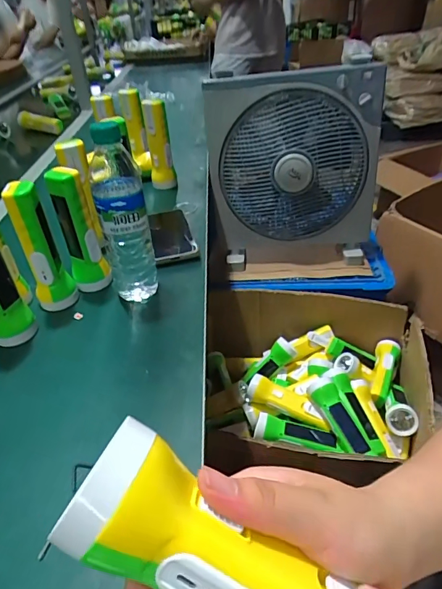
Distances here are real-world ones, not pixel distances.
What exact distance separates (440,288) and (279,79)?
66.2cm

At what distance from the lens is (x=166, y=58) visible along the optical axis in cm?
202.2

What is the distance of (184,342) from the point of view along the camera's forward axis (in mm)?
502

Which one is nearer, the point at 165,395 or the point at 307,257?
the point at 165,395

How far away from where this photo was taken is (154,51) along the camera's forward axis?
1.971 m

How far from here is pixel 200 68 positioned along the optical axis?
215.8 cm

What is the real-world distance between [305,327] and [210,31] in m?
1.940

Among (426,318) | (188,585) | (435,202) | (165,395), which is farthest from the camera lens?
(435,202)

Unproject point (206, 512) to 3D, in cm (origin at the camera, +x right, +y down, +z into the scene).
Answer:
(-0.6, 8.6, 16.5)

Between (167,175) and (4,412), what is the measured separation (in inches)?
22.26

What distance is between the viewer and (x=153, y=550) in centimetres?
15.0

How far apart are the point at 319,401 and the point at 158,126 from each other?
588 mm

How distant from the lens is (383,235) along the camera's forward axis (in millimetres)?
1162

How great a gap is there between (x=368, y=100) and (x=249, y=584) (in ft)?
3.027

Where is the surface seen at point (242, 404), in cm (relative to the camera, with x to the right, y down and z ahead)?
(4.4, 22.0, 83.5)

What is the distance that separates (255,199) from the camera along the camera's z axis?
95.6 centimetres

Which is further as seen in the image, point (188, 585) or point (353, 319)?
point (353, 319)

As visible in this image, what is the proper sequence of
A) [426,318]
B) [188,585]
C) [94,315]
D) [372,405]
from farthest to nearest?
[426,318]
[372,405]
[94,315]
[188,585]

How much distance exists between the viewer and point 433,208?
4.984 feet

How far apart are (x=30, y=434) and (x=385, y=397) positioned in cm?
68.1

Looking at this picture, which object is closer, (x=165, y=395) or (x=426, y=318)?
(x=165, y=395)

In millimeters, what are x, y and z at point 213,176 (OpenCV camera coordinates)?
(-16, -264, 933)

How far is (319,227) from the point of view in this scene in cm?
99.0
